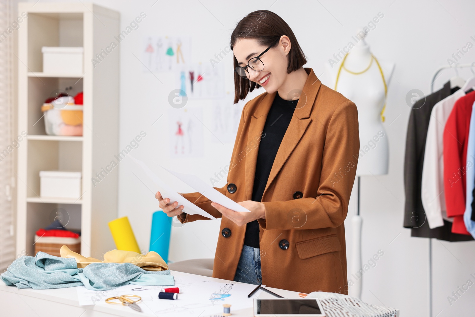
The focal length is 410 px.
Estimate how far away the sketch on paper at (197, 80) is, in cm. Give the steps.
Edge pixels: (176, 80), (224, 80)
True size ≈ 34.8 cm
Size in pixels = 224 − 176 = 48 px
Distance = focal length × true size / size in pixels = 410 × 34.8 / 48 = 297.2 cm
